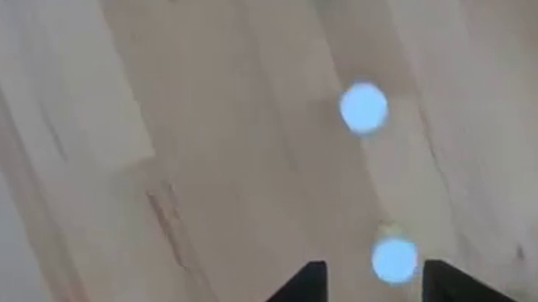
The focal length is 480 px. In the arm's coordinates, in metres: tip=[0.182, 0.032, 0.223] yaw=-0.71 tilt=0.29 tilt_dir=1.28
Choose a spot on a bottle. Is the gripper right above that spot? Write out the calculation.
Bottle: pixel (396, 261)
Spot straight below the gripper: (381, 194)
Gap right in the picture ≈ 0.009 m
Gap up in the picture ≈ -0.034 m
Picture right, in the arm's axes = (cos(yaw), sin(yaw)) = (cos(-0.71), sin(-0.71)) = (0.758, -0.652)
Picture up, in the arm's axes = (-sin(yaw), cos(yaw)) = (0.652, 0.758)
Move = gap right · picture right + gap up · picture up = 0.009 · (0.758, -0.652) + (-0.034) · (0.652, 0.758) = (-0.015, -0.032) m
Goal = tip + move = (0.182, 0.032) + (-0.015, -0.032) = (0.167, 0.000) m
Distance to move = √((-0.015)² + (-0.032)²) = 0.035 m
Lined up (within 0.02 m)? 0.035 ≥ 0.02, so no
